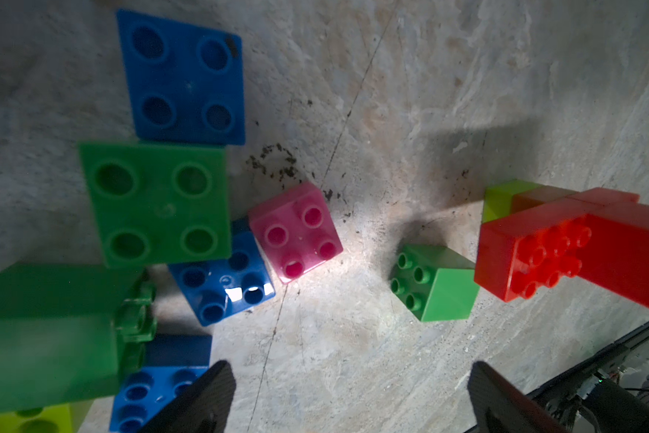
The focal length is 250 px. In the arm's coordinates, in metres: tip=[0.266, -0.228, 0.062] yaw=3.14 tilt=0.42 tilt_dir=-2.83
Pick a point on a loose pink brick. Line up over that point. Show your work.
Loose pink brick: at (295, 232)
Where the gripper would land: (312, 287)
Error right in the image ≈ -0.011 m
Error up in the image ≈ 0.041 m
Image right, in the arm's axes = (cos(yaw), sin(yaw)) = (cos(3.14), sin(3.14)) = (-1.000, 0.002)
Image up, in the arm's axes = (-sin(yaw), cos(yaw)) = (-0.002, -1.000)
Move = error right · image right + error up · image up = -0.011 · (-1.000, 0.002) + 0.041 · (-0.002, -1.000) = (0.011, -0.041) m
New position = tip + move = (0.266, -0.228) + (0.011, -0.041) = (0.277, -0.269) m
Length of the move = √(0.011² + (-0.041)²) = 0.042 m
Lined up to begin with (within 0.02 m)? 0.042 ≥ 0.02, so no
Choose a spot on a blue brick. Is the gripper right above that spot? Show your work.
Blue brick: at (221, 281)
Where the gripper would land: (312, 287)
Error right in the image ≈ -0.042 m
Error up in the image ≈ 0.026 m
Image right, in the arm's axes = (cos(yaw), sin(yaw)) = (cos(3.14), sin(3.14)) = (-1.000, 0.002)
Image up, in the arm's axes = (-sin(yaw), cos(yaw)) = (-0.002, -1.000)
Move = error right · image right + error up · image up = -0.042 · (-1.000, 0.002) + 0.026 · (-0.002, -1.000) = (0.042, -0.026) m
New position = tip + move = (0.266, -0.228) + (0.042, -0.026) = (0.308, -0.254) m
Length of the move = √(0.042² + (-0.026)²) = 0.049 m
Lined up (within 0.02 m)? 0.049 ≥ 0.02, so no
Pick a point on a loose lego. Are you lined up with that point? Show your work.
Loose lego: at (158, 201)
Where the gripper would land: (312, 287)
Error right in the image ≈ -0.050 m
Error up in the image ≈ 0.063 m
Image right, in the arm's axes = (cos(yaw), sin(yaw)) = (cos(3.14), sin(3.14)) = (-1.000, 0.002)
Image up, in the arm's axes = (-sin(yaw), cos(yaw)) = (-0.002, -1.000)
Move = error right · image right + error up · image up = -0.050 · (-1.000, 0.002) + 0.063 · (-0.002, -1.000) = (0.050, -0.063) m
New position = tip + move = (0.266, -0.228) + (0.050, -0.063) = (0.316, -0.291) m
Length of the move = √(0.050² + (-0.063)²) = 0.080 m
Lined up (within 0.02 m)? 0.080 ≥ 0.02, so no
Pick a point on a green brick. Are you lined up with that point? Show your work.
Green brick: at (115, 216)
Where the gripper would land: (312, 287)
Error right in the image ≈ -0.060 m
Error up in the image ≈ 0.061 m
Image right, in the arm's axes = (cos(yaw), sin(yaw)) = (cos(3.14), sin(3.14)) = (-1.000, 0.002)
Image up, in the arm's axes = (-sin(yaw), cos(yaw)) = (-0.002, -1.000)
Move = error right · image right + error up · image up = -0.060 · (-1.000, 0.002) + 0.061 · (-0.002, -1.000) = (0.060, -0.061) m
New position = tip + move = (0.266, -0.228) + (0.060, -0.061) = (0.326, -0.289) m
Length of the move = √(0.060² + (-0.061)²) = 0.086 m
Lined up (within 0.02 m)? 0.086 ≥ 0.02, so no
